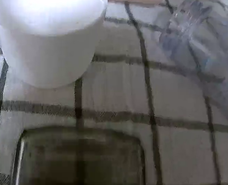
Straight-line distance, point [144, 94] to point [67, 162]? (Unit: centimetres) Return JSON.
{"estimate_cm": 7.9}
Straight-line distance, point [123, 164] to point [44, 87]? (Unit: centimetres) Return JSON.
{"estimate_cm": 7.6}
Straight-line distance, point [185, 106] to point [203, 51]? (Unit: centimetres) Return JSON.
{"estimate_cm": 5.0}
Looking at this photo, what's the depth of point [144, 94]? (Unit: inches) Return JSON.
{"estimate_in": 6.6}
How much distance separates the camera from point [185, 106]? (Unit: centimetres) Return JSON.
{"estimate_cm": 17.2}
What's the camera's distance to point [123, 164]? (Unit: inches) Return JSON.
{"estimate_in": 5.2}
